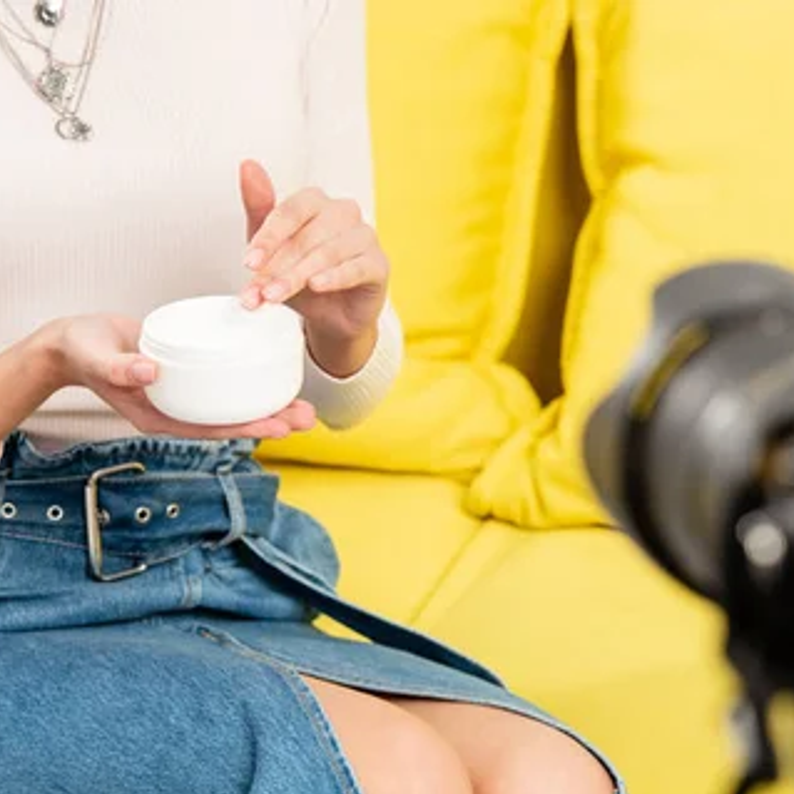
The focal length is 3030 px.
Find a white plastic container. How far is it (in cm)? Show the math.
Location: (222, 359)
Edges: (140, 349), (304, 362)
Size in pixels = sqrt((304 - 140)**2 + (362 - 349)**2) = 165 px
Physical size ~ 8.6 cm
Distance from the camera = focal length * physical size / size in pixels = 3030 * 8.6 / 165 = 157.9 cm
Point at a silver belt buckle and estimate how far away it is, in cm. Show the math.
Location: (98, 526)
Edges: (103, 578), (105, 469)
Size in pixels = sqrt((105 - 103)**2 + (578 - 469)**2) = 109 px
Physical size ~ 6.2 cm
Distance from the camera = focal length * physical size / size in pixels = 3030 * 6.2 / 109 = 172.3 cm
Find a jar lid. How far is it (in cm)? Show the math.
Location: (220, 332)
Edges: (140, 332), (302, 332)
Size in pixels = 302 - 140 = 162 px
Physical size ~ 8.5 cm
Distance from the camera = focal length * physical size / size in pixels = 3030 * 8.5 / 162 = 159.0 cm
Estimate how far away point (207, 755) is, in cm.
161.2
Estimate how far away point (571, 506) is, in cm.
205.7
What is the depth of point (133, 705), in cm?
163.2
